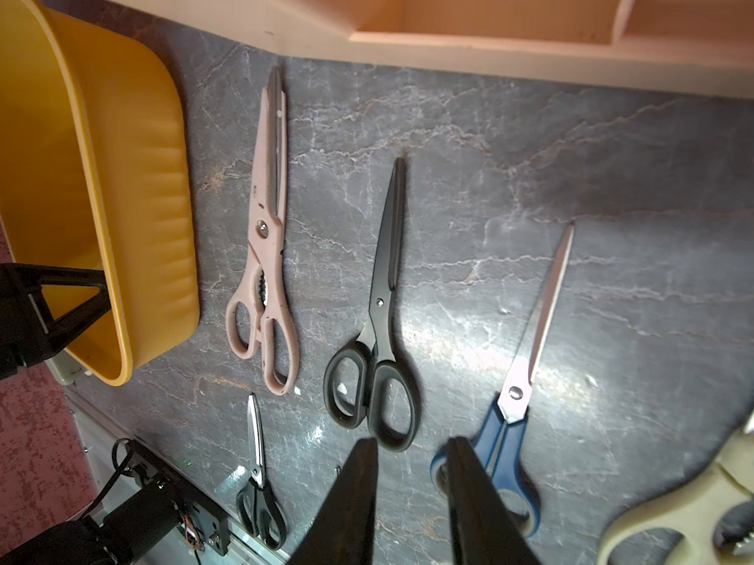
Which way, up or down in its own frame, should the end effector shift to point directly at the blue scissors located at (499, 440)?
Down
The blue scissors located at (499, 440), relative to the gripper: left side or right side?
Right
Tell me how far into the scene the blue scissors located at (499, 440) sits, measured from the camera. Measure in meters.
About 0.18 metres
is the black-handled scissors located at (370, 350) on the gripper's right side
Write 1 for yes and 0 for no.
0
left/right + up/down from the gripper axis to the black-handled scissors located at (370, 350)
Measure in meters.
Left 0.02 metres; down 0.04 metres
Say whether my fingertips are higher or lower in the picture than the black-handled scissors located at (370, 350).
Lower
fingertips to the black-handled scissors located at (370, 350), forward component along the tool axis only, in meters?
About 0.10 metres
